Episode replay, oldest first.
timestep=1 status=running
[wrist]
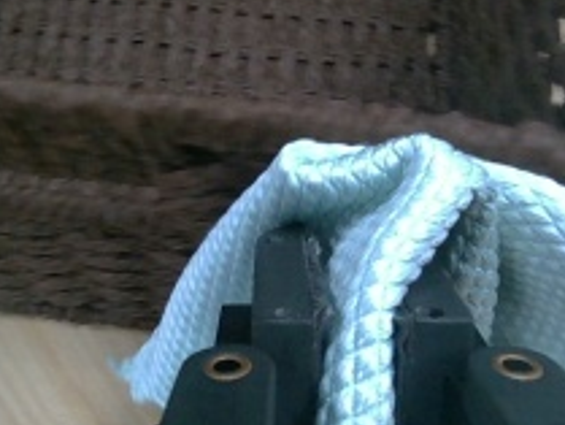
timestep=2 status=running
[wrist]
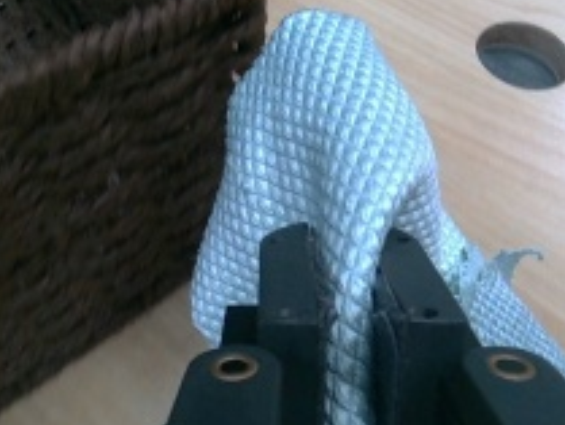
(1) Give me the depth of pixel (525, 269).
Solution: 237 mm
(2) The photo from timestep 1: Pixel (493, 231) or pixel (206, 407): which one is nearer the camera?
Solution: pixel (206, 407)
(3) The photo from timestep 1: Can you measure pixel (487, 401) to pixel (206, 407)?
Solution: 31 mm
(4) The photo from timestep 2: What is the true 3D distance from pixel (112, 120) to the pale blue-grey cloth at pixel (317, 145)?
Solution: 57 mm
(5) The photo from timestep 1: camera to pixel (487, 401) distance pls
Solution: 63 mm
